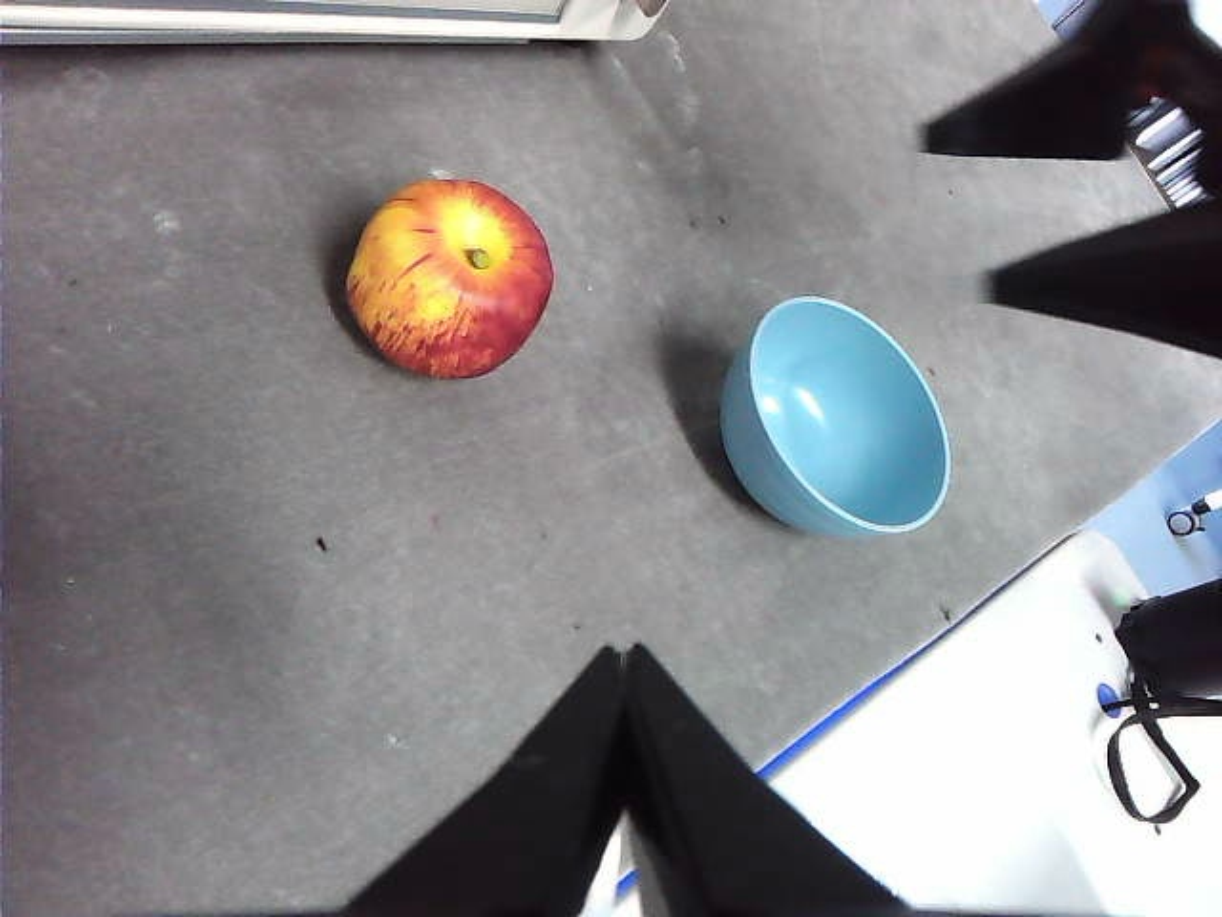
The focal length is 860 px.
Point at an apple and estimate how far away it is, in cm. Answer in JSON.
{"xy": [451, 262], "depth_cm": 31.3}
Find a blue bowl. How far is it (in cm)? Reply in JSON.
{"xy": [833, 430], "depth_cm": 46.5}
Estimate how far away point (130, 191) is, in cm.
33.0
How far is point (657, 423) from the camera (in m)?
0.420
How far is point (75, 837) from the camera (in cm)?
24.5
